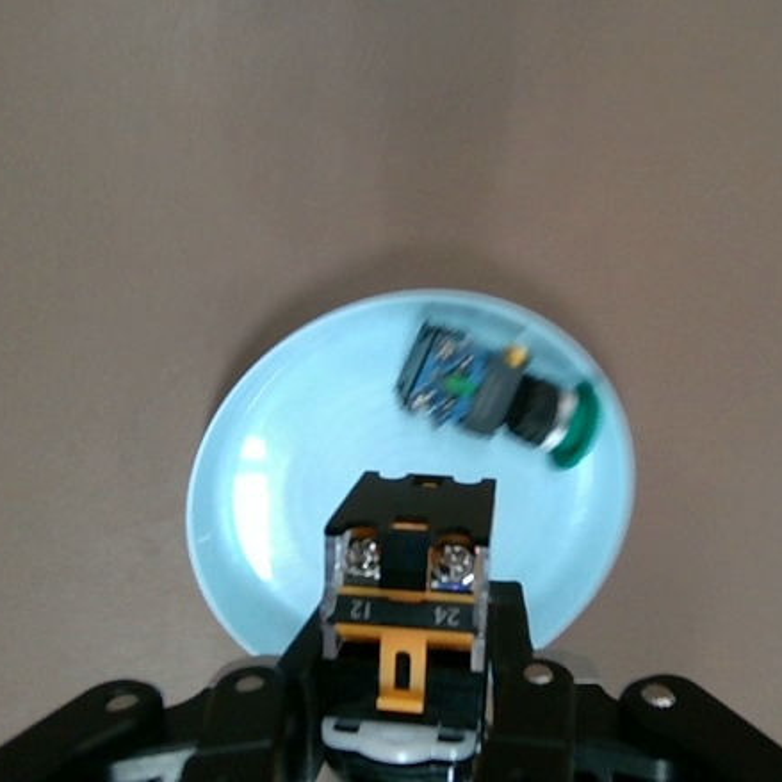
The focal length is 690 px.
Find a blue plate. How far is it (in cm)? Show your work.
Location: (314, 417)
Edge pixels: (191, 476), (633, 464)
Span in pixels = sqrt((633 - 191)^2 + (476 - 464)^2) = 442 px
Physical span: about 18.1 cm
Distance from the camera = focal length * physical span / span in pixels = 690 * 18.1 / 442 = 28.3 cm
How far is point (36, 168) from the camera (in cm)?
23.8
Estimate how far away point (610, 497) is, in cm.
30.9
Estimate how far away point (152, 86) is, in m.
0.239
